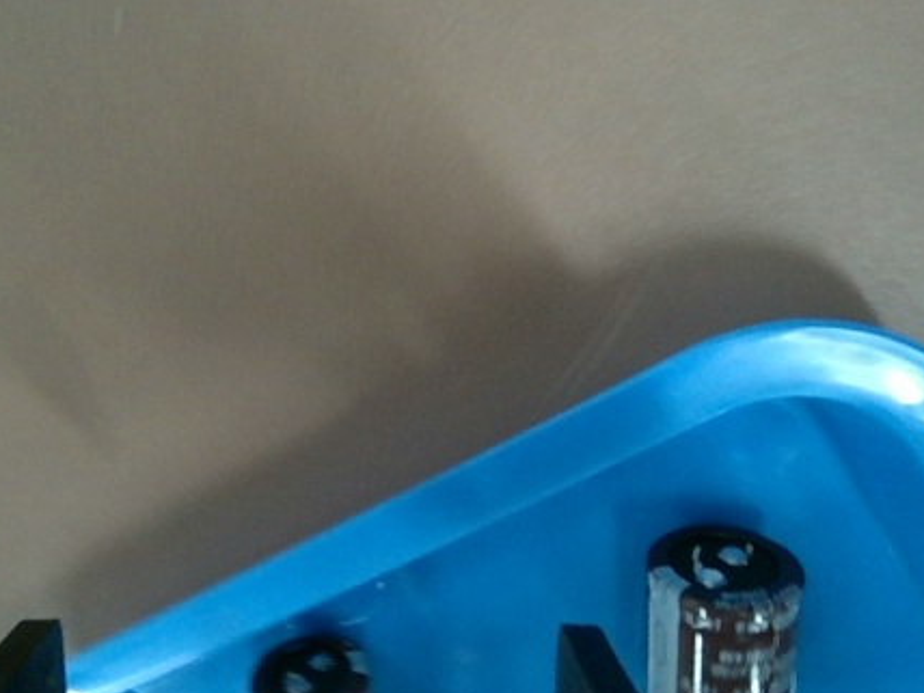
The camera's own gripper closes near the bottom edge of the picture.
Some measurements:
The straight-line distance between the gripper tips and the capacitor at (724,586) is 8.4 centimeters.
